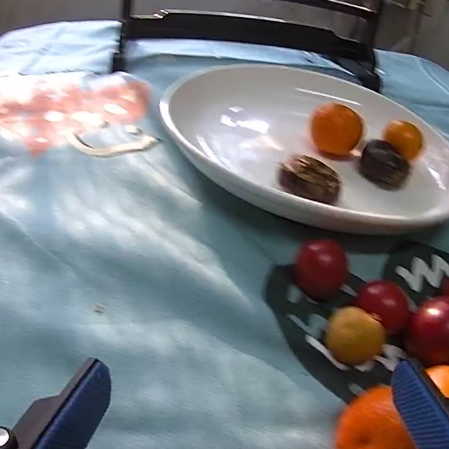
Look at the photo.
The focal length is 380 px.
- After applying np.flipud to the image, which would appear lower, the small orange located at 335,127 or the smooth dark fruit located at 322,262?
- the small orange
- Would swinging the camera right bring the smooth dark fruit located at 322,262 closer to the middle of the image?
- yes
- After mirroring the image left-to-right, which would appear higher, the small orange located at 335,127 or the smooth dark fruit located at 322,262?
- the small orange
